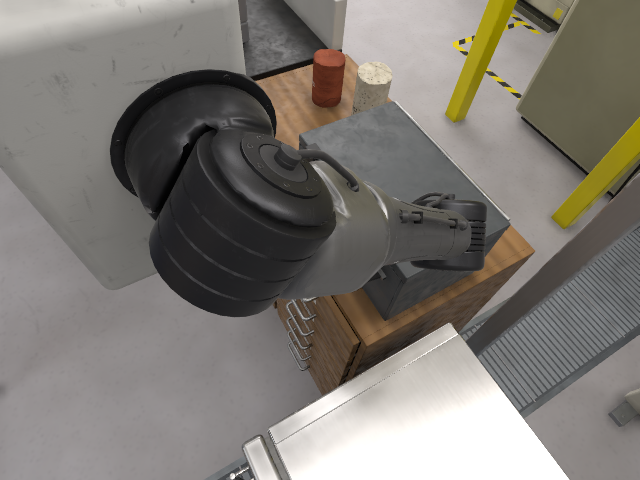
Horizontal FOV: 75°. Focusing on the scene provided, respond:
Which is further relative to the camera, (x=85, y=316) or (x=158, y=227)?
(x=85, y=316)

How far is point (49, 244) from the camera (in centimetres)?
207.8

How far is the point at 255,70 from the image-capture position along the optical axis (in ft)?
4.86

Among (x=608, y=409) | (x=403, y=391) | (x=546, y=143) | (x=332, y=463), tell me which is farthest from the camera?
(x=546, y=143)

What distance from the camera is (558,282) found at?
112.1cm

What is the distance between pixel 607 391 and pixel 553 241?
0.78m

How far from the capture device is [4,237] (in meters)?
2.08

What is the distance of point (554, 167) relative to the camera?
255.8 centimetres

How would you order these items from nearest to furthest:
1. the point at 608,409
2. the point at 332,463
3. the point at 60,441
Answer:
1. the point at 332,463
2. the point at 60,441
3. the point at 608,409

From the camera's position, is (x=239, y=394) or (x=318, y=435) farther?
(x=239, y=394)

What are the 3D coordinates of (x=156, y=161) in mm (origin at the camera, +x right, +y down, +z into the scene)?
(-105, -50, 267)

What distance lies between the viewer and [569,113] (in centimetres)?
239.7

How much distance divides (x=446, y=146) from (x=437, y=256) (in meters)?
2.30

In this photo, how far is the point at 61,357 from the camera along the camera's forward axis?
1.78 metres

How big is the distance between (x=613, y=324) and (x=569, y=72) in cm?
136.8

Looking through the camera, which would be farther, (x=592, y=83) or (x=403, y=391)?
(x=592, y=83)

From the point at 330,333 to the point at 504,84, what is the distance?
8.644ft

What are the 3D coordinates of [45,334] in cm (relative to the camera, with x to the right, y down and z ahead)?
(-121.0, 41.7, 183.4)

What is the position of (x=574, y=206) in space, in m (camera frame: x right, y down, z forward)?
(1.332, -0.175, 2.177)

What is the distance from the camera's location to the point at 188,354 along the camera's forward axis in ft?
5.97

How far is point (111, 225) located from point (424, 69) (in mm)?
3088

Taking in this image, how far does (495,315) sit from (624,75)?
1.55 m

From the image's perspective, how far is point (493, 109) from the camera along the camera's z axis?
2.82m
